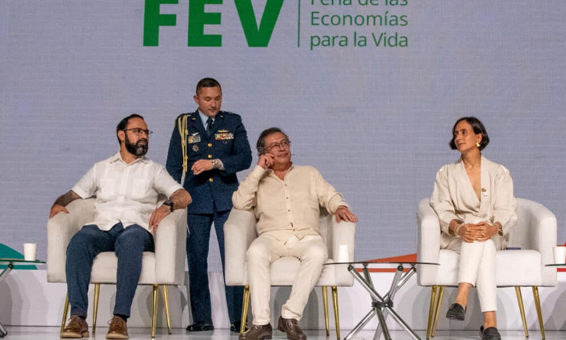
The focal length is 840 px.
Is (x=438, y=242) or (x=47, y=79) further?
(x=47, y=79)

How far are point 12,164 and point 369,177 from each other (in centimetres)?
261

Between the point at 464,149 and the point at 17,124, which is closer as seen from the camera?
the point at 464,149

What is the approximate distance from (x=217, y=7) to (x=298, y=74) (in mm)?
777

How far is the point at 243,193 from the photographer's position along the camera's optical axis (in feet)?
15.9

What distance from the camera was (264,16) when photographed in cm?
616

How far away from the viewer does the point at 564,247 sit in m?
4.28

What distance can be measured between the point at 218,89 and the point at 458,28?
6.49 feet

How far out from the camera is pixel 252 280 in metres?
4.41

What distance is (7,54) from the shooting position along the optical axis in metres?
6.20

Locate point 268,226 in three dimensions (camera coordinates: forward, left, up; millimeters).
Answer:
(4844, 83, -325)

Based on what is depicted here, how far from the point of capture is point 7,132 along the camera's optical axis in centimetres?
615

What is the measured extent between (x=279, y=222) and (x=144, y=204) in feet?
2.64

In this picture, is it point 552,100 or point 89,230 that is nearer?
point 89,230

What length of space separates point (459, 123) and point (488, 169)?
12.4 inches

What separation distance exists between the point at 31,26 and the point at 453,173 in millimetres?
3341

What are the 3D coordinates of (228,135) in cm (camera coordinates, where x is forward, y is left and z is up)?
(518, 34, 21)

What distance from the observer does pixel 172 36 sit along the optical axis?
6184 mm

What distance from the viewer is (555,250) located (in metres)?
4.28

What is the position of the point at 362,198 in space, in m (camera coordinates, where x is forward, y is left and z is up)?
(6.07, -0.57, -0.21)

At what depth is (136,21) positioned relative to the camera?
6215 mm
